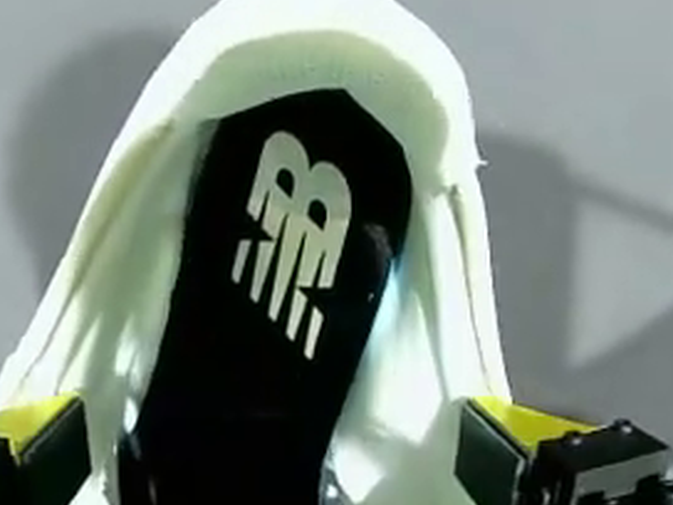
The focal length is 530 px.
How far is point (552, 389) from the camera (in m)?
0.205
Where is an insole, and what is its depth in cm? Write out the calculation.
Position in the image: (300, 204)
Edge pixels: (161, 342), (350, 383)
Apparent span = √((350 − 161)² + (383 − 342)²) = 193 px
Real span ≈ 5.6 cm
Distance from the camera = focal length × real span / apparent span = 530 × 5.6 / 193 = 15.4 cm
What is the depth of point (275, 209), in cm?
14.4
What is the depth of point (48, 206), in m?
0.177
